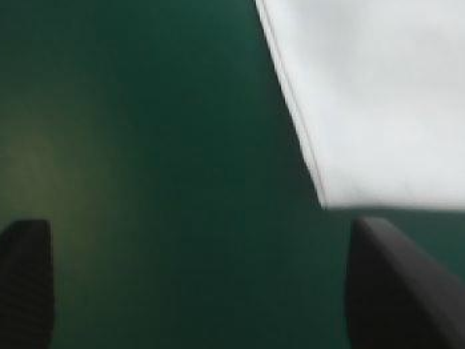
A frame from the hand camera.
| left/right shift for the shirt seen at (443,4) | 9 centimeters to the right |
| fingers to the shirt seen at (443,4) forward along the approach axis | 13 centimeters |
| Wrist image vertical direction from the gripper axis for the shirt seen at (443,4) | up |
